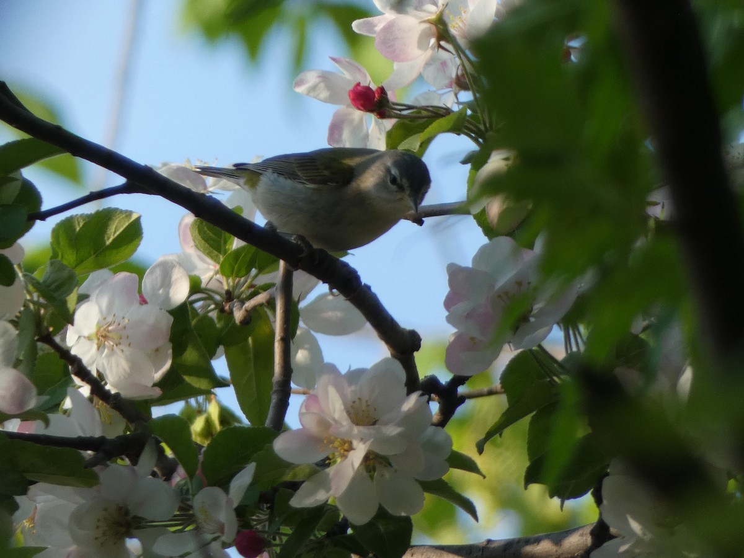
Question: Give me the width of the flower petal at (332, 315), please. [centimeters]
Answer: 1.6 cm

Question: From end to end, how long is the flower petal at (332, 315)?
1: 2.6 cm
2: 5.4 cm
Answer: 1

